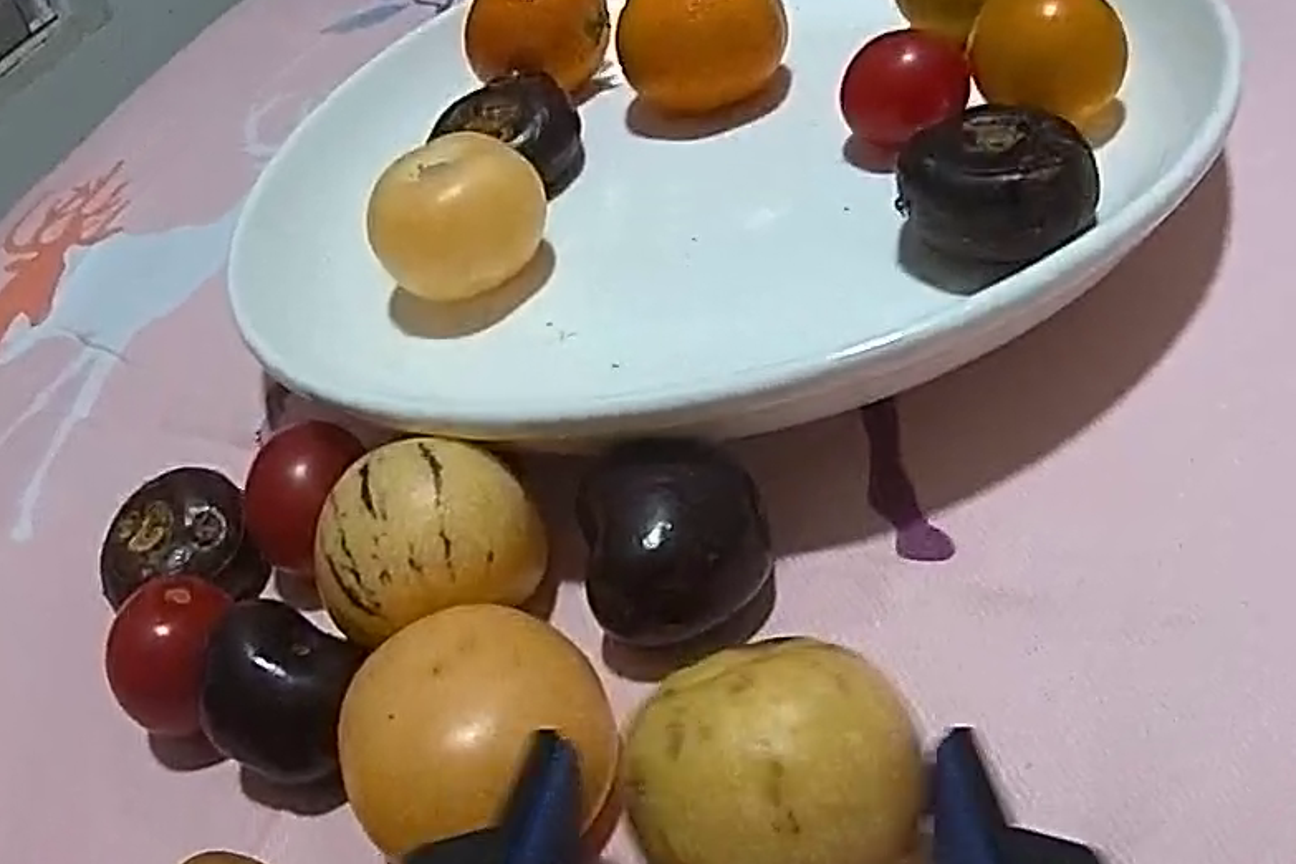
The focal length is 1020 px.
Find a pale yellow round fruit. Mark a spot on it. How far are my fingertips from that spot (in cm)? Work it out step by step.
Where the fingertips would meet: at (769, 781), depth ≈ 12.9 cm
Pale yellow round fruit: at (773, 773), depth ≈ 10.6 cm
Forward = object depth - fingertip depth = 10.6 - 12.9 = -2.3 cm
Right of the fingertips ≈ 0.0 cm
Down from the fingertips ≈ -0.7 cm
Distance = √(forward² + right² + down²) = √((-2.3)² + 0.0² + (-0.7)²) = 2.4 cm
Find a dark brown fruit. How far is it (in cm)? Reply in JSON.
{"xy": [186, 518], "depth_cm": 18.8}
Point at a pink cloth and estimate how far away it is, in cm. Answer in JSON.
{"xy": [1252, 556], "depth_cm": 15.2}
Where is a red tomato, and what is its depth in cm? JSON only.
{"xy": [912, 78], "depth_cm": 21.8}
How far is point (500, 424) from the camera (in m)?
0.159
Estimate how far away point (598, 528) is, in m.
0.157
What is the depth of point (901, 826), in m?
0.112
